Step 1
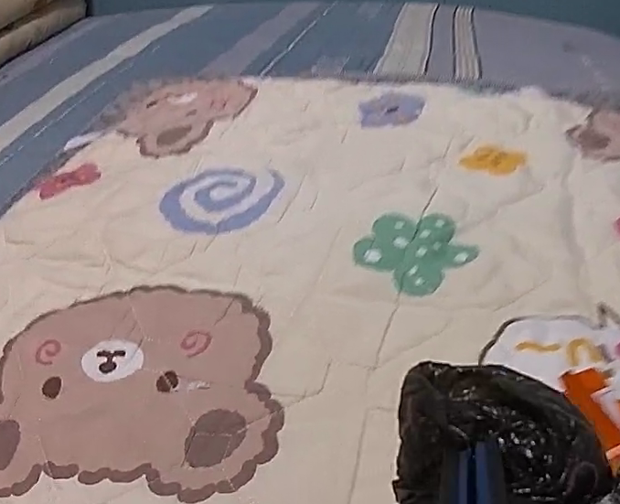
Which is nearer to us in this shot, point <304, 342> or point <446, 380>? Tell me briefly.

Should be point <446, 380>.

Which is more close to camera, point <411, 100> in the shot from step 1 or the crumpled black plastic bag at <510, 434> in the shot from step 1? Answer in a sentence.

Pretty sure it's the crumpled black plastic bag at <510, 434> in the shot from step 1.

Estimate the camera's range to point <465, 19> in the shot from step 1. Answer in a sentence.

It's 130.5 centimetres away.

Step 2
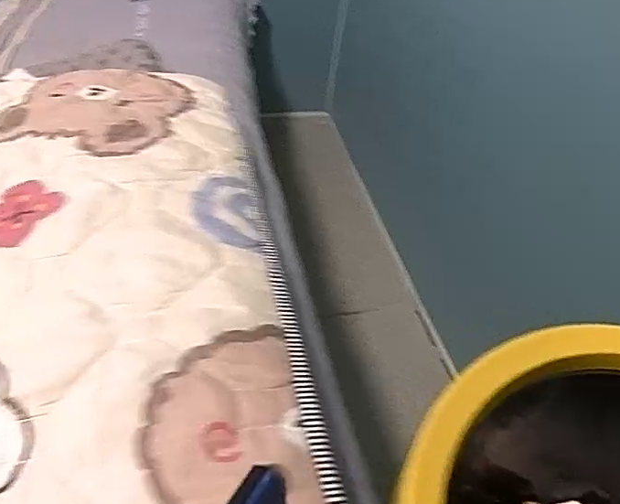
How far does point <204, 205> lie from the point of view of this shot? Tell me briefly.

Roughly 42.5 centimetres from the viewpoint.

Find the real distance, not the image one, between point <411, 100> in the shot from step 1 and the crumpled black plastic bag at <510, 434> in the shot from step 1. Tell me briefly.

approx 59.0 centimetres

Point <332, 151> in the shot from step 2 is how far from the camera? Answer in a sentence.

It's about 157.5 centimetres away.

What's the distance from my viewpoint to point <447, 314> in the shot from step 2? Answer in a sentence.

It's roughly 97.4 centimetres from the lens.

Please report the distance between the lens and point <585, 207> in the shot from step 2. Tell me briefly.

58.2 centimetres.

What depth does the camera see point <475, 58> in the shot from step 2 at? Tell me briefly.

Somewhere near 81.6 centimetres.

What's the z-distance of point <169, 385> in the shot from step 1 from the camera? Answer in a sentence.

That's 34.7 centimetres.

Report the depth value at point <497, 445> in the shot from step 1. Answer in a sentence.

It's 10.6 centimetres away.

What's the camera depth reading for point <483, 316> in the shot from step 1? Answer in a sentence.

The depth is 37.0 centimetres.

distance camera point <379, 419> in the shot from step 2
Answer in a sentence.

Point <379, 419> in the shot from step 2 sits about 89.2 centimetres away.

